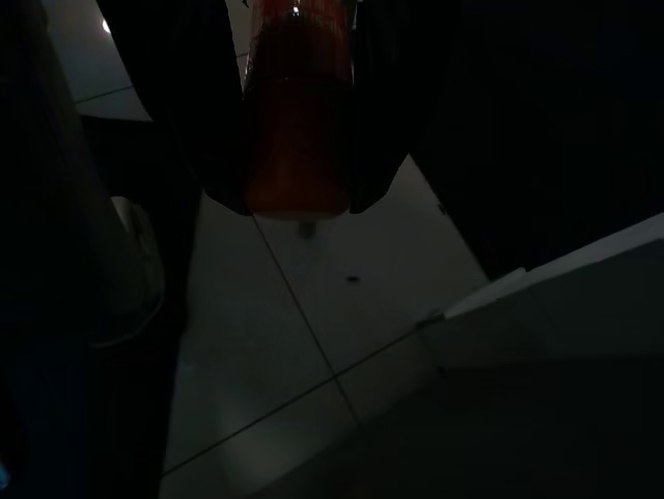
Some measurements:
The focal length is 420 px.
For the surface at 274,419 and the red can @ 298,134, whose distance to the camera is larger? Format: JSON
{"estimate": "surface at 274,419"}
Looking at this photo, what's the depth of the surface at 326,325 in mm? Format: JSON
{"estimate_mm": 745}
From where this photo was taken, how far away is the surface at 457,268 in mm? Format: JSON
{"estimate_mm": 831}
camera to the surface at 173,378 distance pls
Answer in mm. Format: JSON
{"estimate_mm": 643}
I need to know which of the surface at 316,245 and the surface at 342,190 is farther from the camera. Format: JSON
{"estimate": "surface at 316,245"}
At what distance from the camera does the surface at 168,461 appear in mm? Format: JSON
{"estimate_mm": 607}
